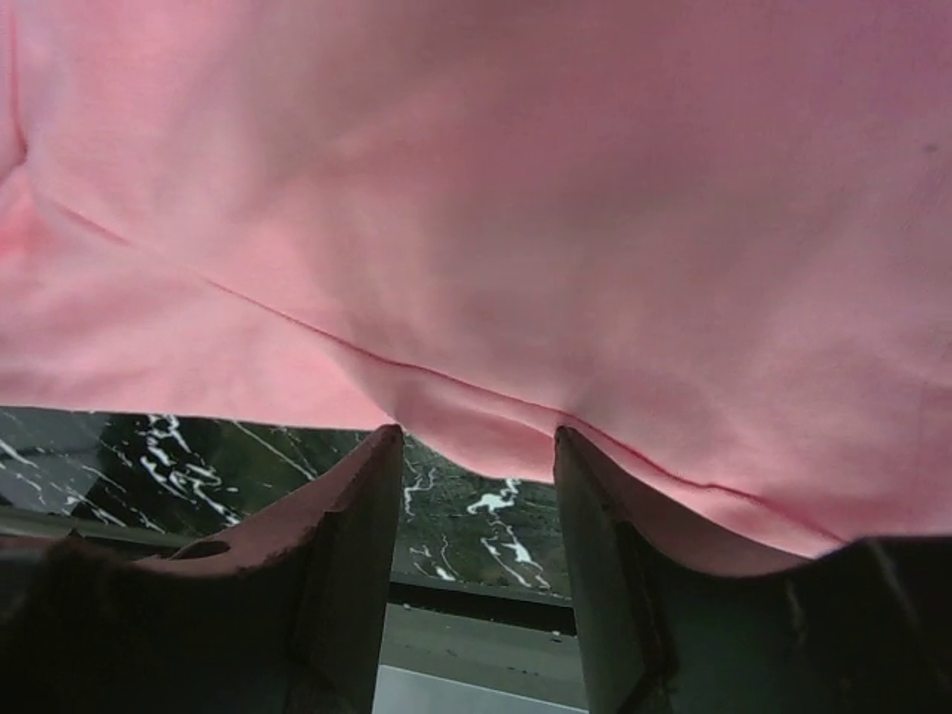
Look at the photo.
whats the distance to the pink cloth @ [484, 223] from the gripper fingers
Answer in cm. Round it.
Distance from the claw tips to the pink cloth is estimated at 5 cm.
